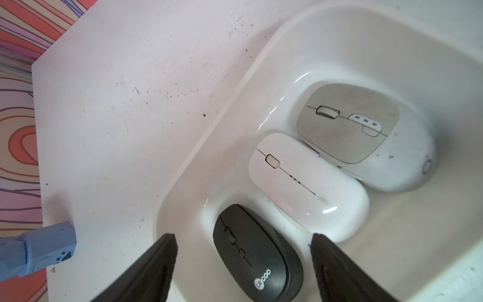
- In the picture, if the blue figurine at (42, 247) slid a little to the left, would the sideways gap between the blue figurine at (42, 247) and the white mouse at (321, 197) widen?
- Yes.
- Someone named the side of the blue figurine at (42, 247) that the black mouse at (260, 259) is on and got it wrong. Which side did they name, left or right?
- Left.
- Which side of the gripper, left or right, faces away from the white mouse at (321, 197) in the camera image?
- Left.
- Suppose someone stood far beyond both objects, looking straight back toward the camera. Which would be farther from them, the blue figurine at (42, 247) or the black mouse at (260, 259)?
- The black mouse.
- If you slide a card upward over the picture from the bottom, which of the black mouse at (260, 259) or the white mouse at (321, 197) disappears later?
- The white mouse.
- Towing the blue figurine at (42, 247) and the white mouse at (321, 197) away from the lens together, is the blue figurine at (42, 247) the trailing one?
- No.
